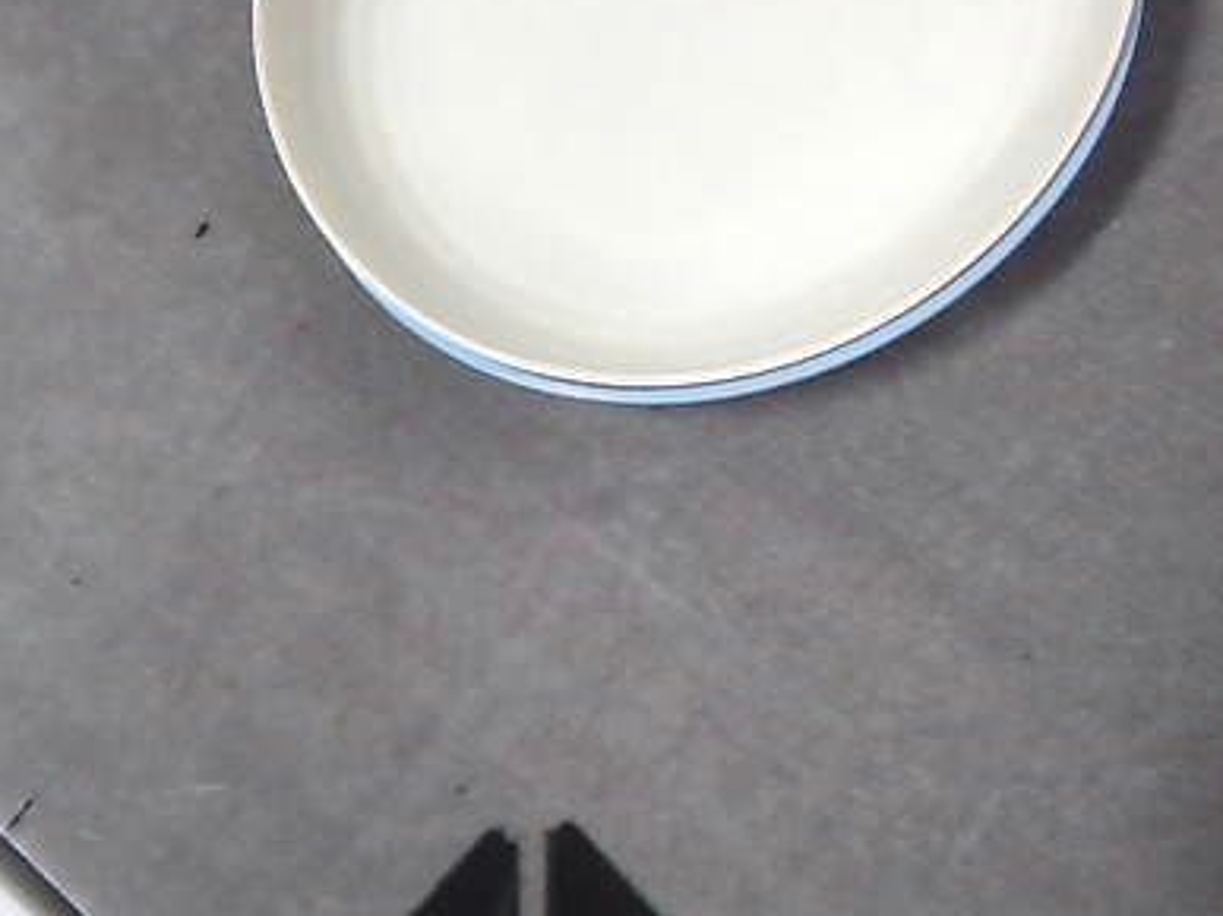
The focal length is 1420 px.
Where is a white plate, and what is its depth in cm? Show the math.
Position in the image: (706, 64)
Edge pixels: (260, 91), (1123, 91)
Size in pixels = 1123 − 260 = 863 px
Real size ≈ 19.7 cm
Distance from the camera = focal length × real size / size in pixels = 1420 × 19.7 / 863 = 32.4 cm
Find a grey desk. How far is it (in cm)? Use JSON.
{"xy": [1006, 731], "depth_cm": 29.8}
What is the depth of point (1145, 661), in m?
0.294
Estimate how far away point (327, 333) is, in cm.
36.8
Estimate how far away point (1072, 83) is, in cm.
30.4
